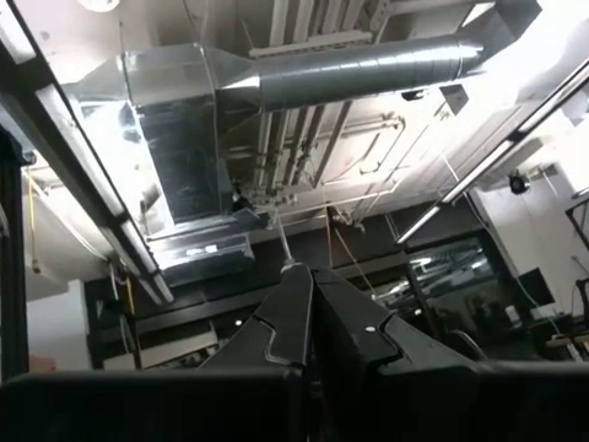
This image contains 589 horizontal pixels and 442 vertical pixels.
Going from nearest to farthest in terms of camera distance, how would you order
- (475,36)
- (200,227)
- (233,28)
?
(233,28), (475,36), (200,227)

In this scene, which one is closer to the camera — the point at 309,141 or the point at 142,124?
the point at 142,124

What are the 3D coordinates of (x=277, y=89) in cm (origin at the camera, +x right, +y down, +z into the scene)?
(-9.2, -71.3, 214.6)

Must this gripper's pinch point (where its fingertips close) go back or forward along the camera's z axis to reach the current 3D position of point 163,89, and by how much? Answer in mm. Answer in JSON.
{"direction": "forward", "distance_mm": 1890}

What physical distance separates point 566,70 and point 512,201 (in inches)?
79.93

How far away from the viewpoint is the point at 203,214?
352.1 centimetres

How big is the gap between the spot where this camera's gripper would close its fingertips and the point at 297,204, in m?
4.352

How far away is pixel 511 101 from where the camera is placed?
3347mm

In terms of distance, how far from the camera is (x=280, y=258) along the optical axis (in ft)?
17.027

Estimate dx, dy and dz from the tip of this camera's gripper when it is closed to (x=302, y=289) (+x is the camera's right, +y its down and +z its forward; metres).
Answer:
(-0.004, -0.003, -0.020)

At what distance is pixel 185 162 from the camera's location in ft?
8.579

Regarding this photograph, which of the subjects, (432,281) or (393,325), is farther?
(432,281)

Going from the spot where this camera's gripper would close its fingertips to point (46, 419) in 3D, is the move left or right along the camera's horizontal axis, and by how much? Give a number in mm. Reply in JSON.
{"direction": "left", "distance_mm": 28}

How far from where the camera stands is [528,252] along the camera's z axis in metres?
4.604

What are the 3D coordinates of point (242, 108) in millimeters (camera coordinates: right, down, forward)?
(-294, -628, 2214)

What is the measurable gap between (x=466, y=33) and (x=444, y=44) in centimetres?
23.9

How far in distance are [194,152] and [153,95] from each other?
23.43 inches

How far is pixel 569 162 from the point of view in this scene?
4.653 meters

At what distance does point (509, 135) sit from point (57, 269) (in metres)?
4.130

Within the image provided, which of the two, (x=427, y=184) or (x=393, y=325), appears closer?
(x=393, y=325)

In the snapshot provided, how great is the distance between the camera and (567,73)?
3.146 meters

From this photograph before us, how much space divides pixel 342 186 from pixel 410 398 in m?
4.376

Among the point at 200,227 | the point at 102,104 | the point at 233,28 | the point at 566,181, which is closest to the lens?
the point at 102,104

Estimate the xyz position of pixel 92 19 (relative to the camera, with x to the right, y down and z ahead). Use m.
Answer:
(-1.033, -1.032, 1.972)

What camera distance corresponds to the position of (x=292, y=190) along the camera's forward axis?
405.7cm

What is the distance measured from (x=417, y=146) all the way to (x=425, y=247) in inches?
64.81

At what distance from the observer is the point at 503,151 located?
338.2 cm
